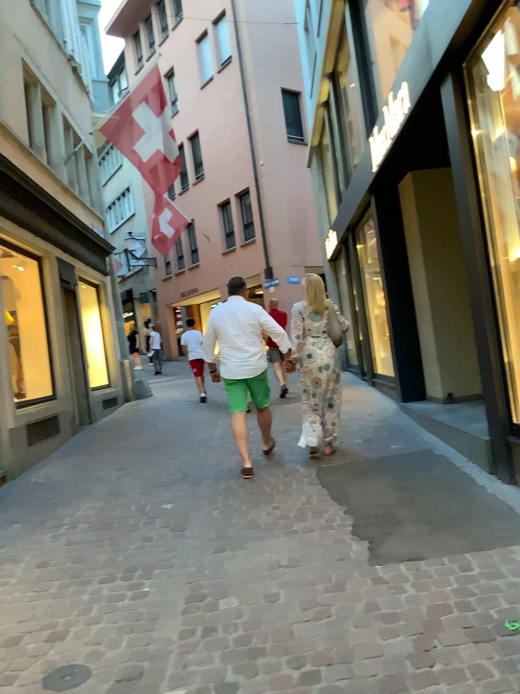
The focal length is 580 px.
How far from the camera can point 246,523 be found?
152 inches

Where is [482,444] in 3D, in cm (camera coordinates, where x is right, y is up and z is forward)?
(161, -76, 415)

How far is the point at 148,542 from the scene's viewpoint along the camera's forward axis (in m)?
3.73

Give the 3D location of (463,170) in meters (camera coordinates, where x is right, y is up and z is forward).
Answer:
(1.40, 1.16, 3.95)

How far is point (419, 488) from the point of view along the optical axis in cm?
402

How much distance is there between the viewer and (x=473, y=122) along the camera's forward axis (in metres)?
3.91

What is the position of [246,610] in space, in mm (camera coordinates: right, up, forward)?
(-58, -1267, 2699)

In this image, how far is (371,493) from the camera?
13.4 ft

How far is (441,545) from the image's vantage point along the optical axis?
3.07m

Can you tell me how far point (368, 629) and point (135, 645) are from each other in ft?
3.35

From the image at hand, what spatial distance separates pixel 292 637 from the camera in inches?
95.4

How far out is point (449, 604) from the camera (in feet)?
8.11

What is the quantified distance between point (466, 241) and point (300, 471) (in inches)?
90.6

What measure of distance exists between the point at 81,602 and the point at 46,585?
1.18 feet

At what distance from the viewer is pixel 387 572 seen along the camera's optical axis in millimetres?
2850
